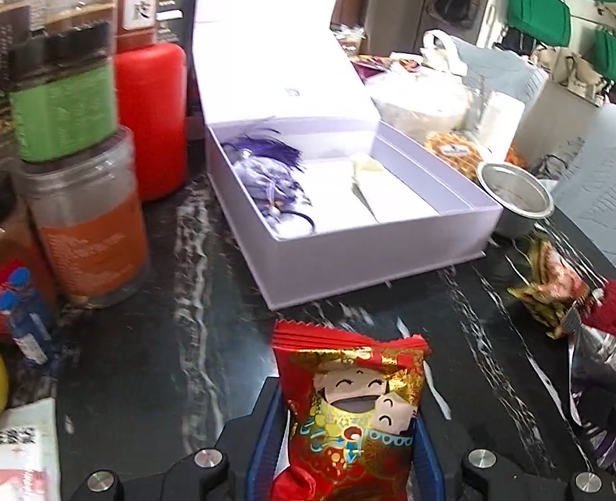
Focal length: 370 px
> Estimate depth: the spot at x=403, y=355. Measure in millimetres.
97 mm from the camera.
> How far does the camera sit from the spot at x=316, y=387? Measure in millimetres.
The depth is 98 mm.
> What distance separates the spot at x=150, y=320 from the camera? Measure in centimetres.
Looks like 23.5 cm.
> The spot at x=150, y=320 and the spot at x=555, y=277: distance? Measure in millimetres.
roughly 311 mm
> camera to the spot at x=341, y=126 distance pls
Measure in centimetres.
Maybe 43.9 cm.
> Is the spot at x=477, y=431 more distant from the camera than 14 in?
no
